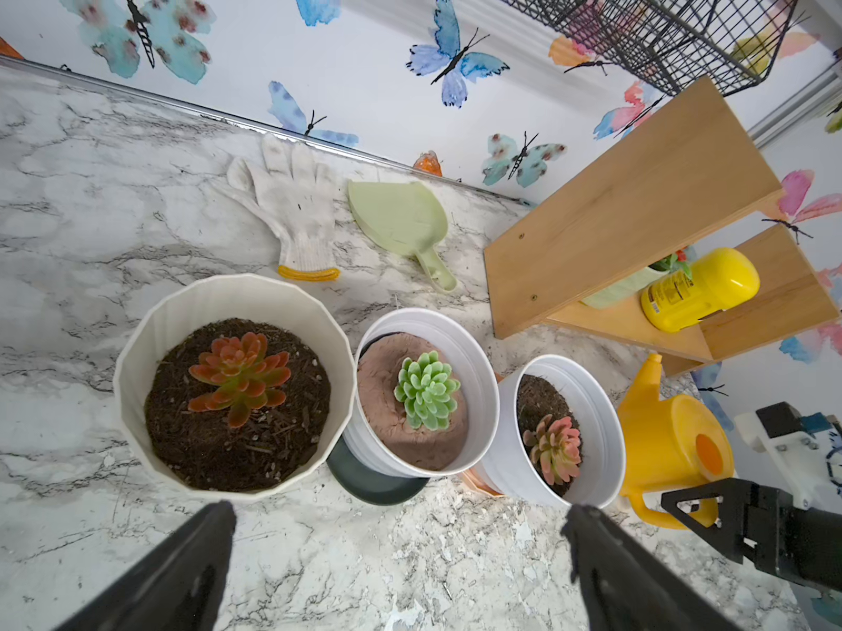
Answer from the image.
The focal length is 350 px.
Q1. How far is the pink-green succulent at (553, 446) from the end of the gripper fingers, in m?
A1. Around 0.277 metres, I'd say.

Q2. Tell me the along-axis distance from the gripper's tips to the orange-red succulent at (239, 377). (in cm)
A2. 13.5 centimetres in the pointing direction.

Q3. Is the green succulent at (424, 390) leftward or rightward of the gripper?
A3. From what I can see, right.

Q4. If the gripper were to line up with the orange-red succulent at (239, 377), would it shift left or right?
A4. Left for the orange-red succulent at (239, 377).

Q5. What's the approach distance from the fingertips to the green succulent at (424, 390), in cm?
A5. Approx. 16.8 centimetres.

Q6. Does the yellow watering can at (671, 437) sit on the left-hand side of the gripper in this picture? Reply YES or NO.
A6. NO

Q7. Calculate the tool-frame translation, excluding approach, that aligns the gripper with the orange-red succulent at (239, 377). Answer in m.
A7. Move the gripper 0.108 metres left and 0.051 metres down.

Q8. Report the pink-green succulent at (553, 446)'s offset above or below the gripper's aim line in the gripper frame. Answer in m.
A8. The gripper should go 0.155 metres down.

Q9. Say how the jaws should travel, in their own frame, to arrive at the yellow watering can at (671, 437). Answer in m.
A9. In the gripper's own frame, the offset from the fingertips to the yellow watering can at (671, 437) is 0.283 metres right, 0.179 metres down and 0.215 metres forward.

